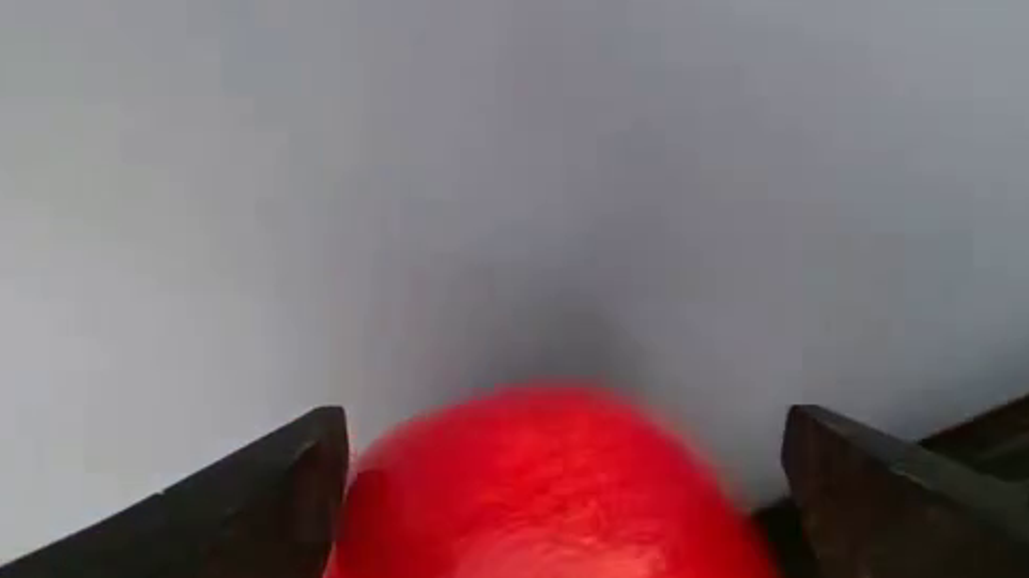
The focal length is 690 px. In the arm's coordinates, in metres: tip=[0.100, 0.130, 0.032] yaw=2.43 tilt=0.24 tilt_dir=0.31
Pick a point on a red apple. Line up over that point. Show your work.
Red apple: pixel (553, 549)
Spot straight below the gripper: (564, 430)
Gap right in the image ≈ -0.001 m
Gap up in the image ≈ -0.007 m
Image right, in the arm's axes = (cos(yaw), sin(yaw)) = (cos(2.43), sin(2.43)) = (-0.757, 0.653)
Image up, in the arm's axes = (-sin(yaw), cos(yaw)) = (-0.653, -0.757)
Move = gap right × image right + gap up × image up = -0.001 × (-0.757, 0.653) + (-0.007) × (-0.653, -0.757) = (0.005, 0.005) m
New position = tip + move = (0.100, 0.130) + (0.005, 0.005) = (0.105, 0.135) m
Distance to move = √(0.005² + 0.005²) = 0.007 m
Lined up already (within 0.02 m)? 0.007 < 0.02, so yes
